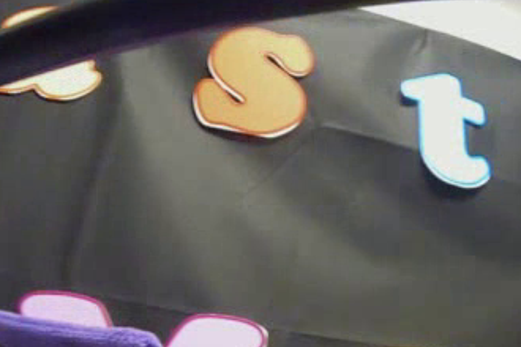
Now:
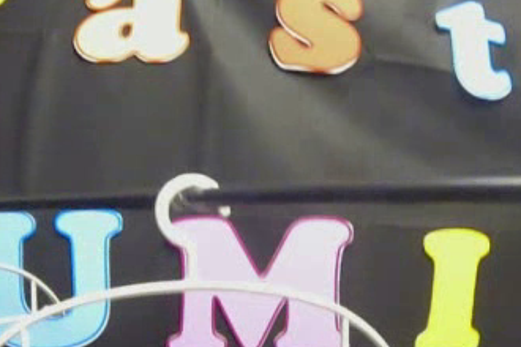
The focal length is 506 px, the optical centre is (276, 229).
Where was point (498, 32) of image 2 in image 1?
[475, 111]
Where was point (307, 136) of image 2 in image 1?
[224, 211]
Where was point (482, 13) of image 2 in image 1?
[458, 88]
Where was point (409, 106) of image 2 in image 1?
[360, 188]
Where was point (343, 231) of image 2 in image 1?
[254, 336]
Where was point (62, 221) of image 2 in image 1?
out of view
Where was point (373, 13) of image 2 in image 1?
[325, 73]
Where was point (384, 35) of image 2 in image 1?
[336, 100]
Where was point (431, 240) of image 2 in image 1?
out of view
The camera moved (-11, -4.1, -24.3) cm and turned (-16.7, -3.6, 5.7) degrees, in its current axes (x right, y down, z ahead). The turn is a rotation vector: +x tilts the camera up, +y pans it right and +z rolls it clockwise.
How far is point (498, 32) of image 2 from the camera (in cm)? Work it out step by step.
In image 1: (475, 111)
Lens distortion: too large to triangulate
Depth: about 106.3 cm
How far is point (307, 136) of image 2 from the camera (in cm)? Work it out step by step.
In image 1: (224, 211)
Lens distortion: too large to triangulate
Depth: about 95.8 cm
